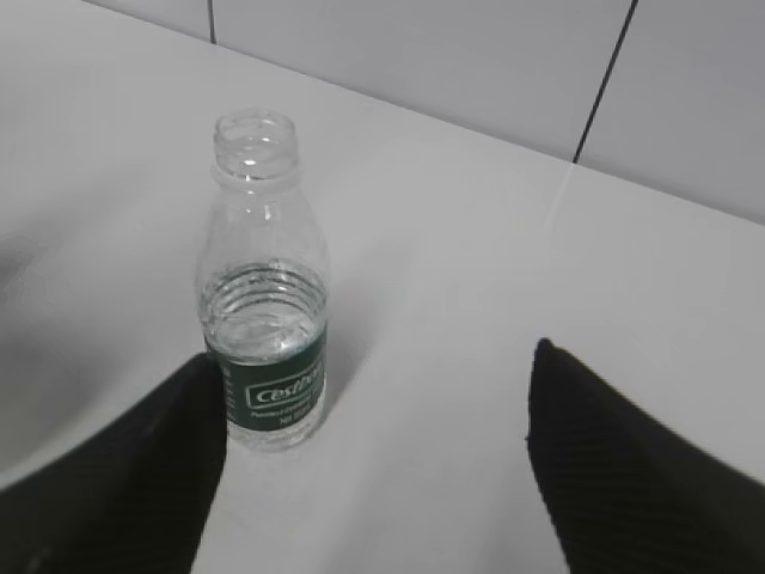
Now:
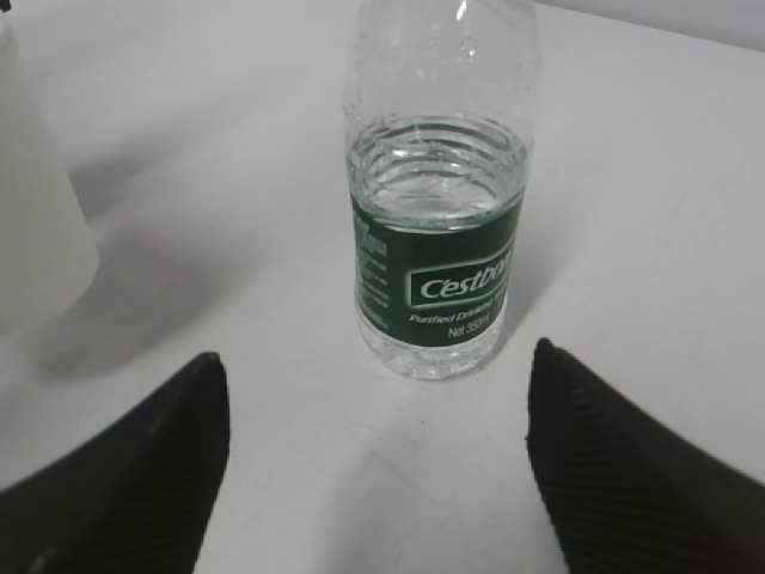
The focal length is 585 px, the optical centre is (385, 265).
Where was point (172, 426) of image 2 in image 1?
on the gripper
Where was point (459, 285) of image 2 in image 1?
[284, 391]
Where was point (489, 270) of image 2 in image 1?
[305, 378]
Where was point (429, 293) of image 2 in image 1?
[263, 399]
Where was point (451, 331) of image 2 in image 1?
[282, 420]
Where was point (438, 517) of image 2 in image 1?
[274, 555]
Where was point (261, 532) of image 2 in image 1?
out of view
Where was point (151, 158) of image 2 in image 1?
[24, 259]
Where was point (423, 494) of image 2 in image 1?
[264, 539]
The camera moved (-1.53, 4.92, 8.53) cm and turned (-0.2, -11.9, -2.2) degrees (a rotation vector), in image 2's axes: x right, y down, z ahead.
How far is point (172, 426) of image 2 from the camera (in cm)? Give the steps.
In image 1: it moves with the camera, so can't triangulate
Depth ~ 9.1 cm
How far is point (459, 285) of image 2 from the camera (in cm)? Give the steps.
In image 1: (284, 391)
Lens distortion: small
With the camera's turn undone = (284, 391) rotated by (0.2, 11.9, 2.2) degrees = (402, 385)
Disparity in y = 385 - 285 = 100 px
Pixels from centre = 385 - 265 = 120 px
Depth = (focal length * move down - pixels from centre * move ahead) / disparity = (585 * 4.92 - 120 * 8.53) / 100 = (2878.2 - 1023.6) / 100 = 1854.6 / 100 = 18.5 cm
